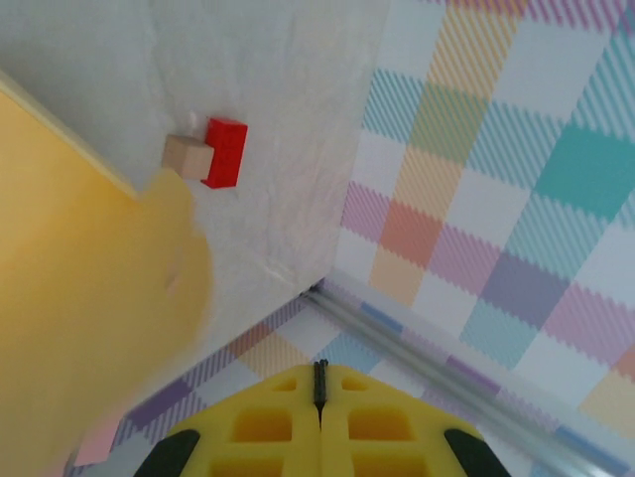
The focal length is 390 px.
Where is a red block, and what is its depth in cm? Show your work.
Pixel: (225, 136)
Opposite edges: (216, 187), (229, 119)
Apparent size = √((229 − 216)² + (187 − 119)²) = 69 px
Actual size ≈ 6.5 cm
Depth = focal length × actual size ÷ apparent size = 390 × 6.5 ÷ 69 = 36.7 cm
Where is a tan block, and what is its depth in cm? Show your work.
Pixel: (189, 156)
Opposite edges: (164, 153), (211, 162)
Apparent size = √((211 − 164)² + (162 − 153)²) = 48 px
Actual size ≈ 4.0 cm
Depth = focal length × actual size ÷ apparent size = 390 × 4.0 ÷ 48 = 32.5 cm
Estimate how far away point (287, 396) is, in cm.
7.3
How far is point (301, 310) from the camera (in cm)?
76.1
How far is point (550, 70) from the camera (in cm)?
42.3
